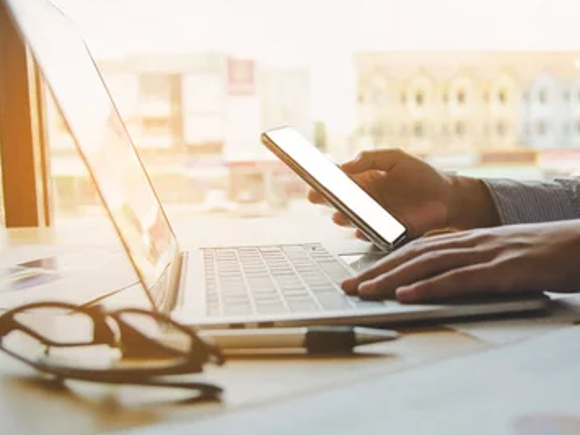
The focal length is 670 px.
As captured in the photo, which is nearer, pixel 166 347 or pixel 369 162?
pixel 166 347

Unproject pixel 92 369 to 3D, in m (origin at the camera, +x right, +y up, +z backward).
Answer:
(-0.12, -0.09, -0.42)

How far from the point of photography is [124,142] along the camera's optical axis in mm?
804

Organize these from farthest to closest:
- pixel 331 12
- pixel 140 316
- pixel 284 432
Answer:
pixel 331 12, pixel 140 316, pixel 284 432

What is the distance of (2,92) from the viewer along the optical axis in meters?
1.61

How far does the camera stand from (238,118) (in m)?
2.83

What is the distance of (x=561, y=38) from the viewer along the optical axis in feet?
9.21

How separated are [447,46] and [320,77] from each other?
52cm

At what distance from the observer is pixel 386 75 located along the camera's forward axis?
4.17m

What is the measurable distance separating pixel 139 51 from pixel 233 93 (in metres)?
0.53

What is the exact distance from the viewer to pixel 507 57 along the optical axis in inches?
157

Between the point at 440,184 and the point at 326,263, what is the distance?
0.32 m

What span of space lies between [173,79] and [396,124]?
2424mm

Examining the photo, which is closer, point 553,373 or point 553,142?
point 553,373

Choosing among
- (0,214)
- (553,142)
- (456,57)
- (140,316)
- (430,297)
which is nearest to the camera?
(140,316)

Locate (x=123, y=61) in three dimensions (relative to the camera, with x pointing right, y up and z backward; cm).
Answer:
(-55, 52, -232)

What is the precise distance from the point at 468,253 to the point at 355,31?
2192 millimetres

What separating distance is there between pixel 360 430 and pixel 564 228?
15.8 inches

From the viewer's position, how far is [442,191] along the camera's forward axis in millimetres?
1016

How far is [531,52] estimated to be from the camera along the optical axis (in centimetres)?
369

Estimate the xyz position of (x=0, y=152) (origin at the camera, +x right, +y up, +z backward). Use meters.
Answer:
(-0.66, 0.15, -1.62)

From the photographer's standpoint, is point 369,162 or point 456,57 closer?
point 369,162

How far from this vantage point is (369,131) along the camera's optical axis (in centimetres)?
473
